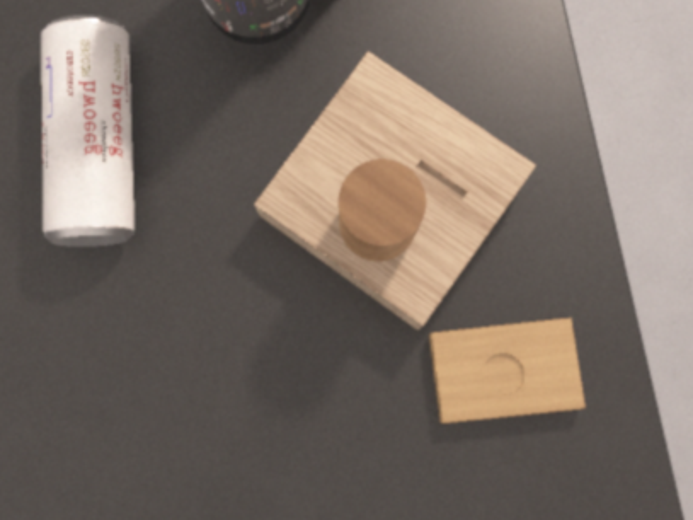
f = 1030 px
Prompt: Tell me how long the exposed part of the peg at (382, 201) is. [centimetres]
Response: approximately 7.0 centimetres

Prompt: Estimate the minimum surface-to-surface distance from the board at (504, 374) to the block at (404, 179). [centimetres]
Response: approximately 0.7 centimetres

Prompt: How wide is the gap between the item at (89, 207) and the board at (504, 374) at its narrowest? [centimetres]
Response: approximately 18.7 centimetres

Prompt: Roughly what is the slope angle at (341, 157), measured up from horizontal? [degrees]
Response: approximately 0 deg

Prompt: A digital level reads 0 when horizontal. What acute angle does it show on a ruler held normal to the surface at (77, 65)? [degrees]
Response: approximately 87 deg

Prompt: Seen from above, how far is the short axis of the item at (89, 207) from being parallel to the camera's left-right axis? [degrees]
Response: approximately 5 deg

